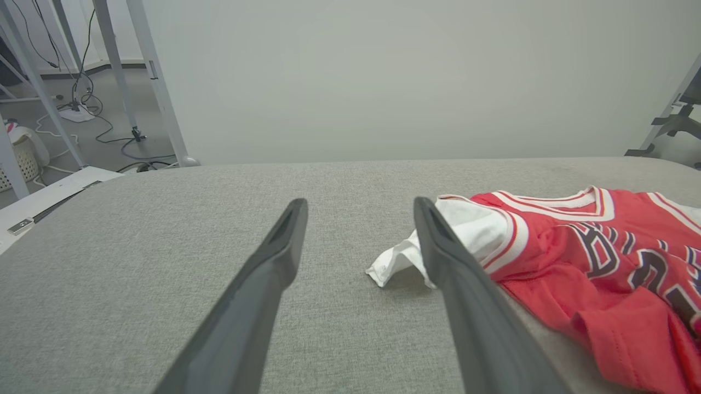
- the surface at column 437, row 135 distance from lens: 59.2 cm
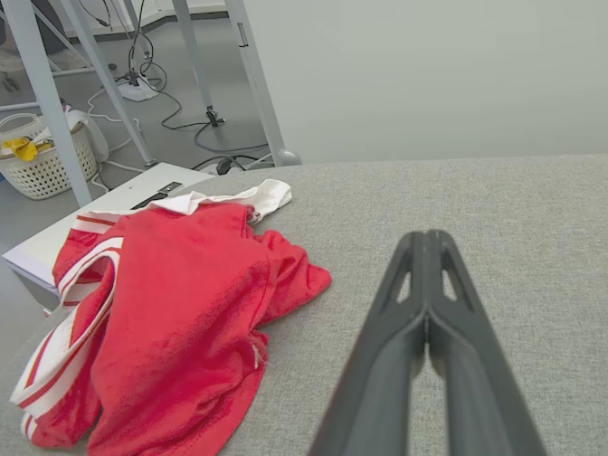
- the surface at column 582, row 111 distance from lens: 52.7 cm
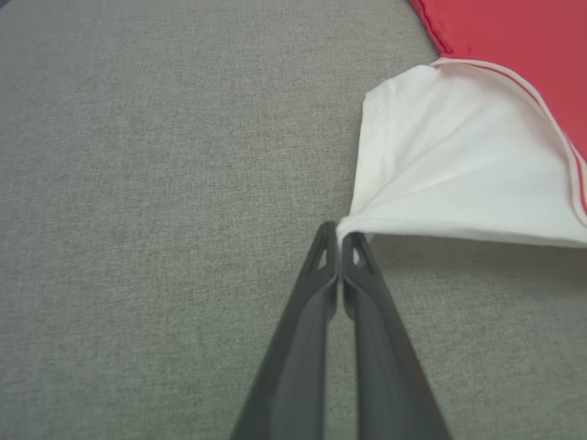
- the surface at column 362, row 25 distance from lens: 21.3 cm
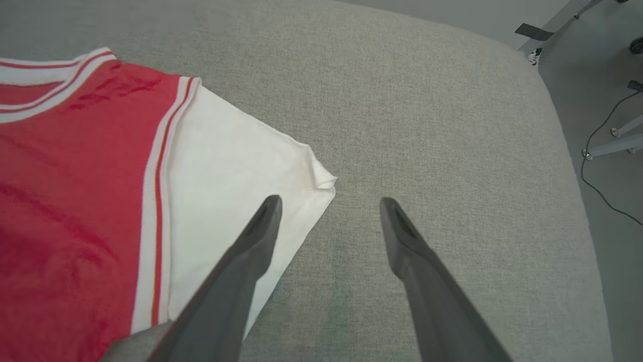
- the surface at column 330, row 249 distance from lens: 16.2 cm
